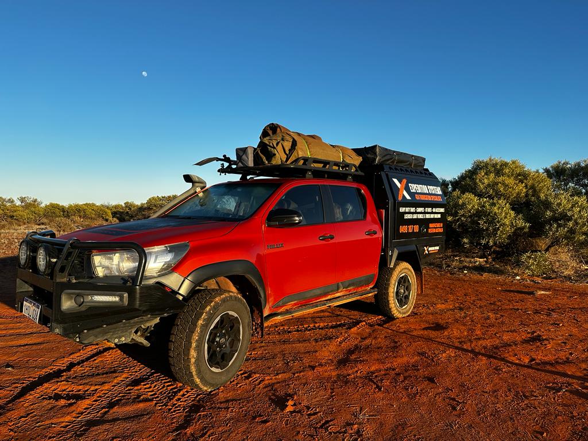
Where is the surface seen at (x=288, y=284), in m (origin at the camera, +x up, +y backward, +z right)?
(-0.68, -4.08, -0.06)

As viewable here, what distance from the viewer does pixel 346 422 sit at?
2881 mm

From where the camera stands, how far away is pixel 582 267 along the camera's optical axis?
32.7 feet

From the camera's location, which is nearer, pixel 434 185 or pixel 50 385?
pixel 50 385

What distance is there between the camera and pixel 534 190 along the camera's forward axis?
12.4m

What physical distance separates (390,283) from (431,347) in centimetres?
120

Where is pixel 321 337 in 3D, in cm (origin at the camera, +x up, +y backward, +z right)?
(-146, -479, 34)

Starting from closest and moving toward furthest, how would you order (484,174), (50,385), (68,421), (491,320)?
(68,421) < (50,385) < (491,320) < (484,174)

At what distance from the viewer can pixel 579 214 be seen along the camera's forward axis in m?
9.83

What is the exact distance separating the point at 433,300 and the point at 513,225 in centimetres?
506

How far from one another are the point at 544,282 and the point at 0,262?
42.9 ft

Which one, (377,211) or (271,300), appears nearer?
(271,300)

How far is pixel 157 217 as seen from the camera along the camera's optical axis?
4559 mm

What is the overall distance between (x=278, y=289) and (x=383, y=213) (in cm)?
231

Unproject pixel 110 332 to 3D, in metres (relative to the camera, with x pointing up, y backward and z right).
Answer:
(-0.85, -2.91, -1.39)

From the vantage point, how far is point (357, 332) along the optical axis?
5074mm

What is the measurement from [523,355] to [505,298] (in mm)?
3205

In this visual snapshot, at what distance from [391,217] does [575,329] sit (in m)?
2.84

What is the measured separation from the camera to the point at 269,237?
3889 mm

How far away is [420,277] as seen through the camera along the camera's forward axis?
629cm

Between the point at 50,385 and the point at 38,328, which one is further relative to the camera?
the point at 38,328

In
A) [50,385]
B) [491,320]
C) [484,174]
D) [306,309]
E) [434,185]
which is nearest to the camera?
[50,385]

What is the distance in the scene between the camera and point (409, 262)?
6418 millimetres
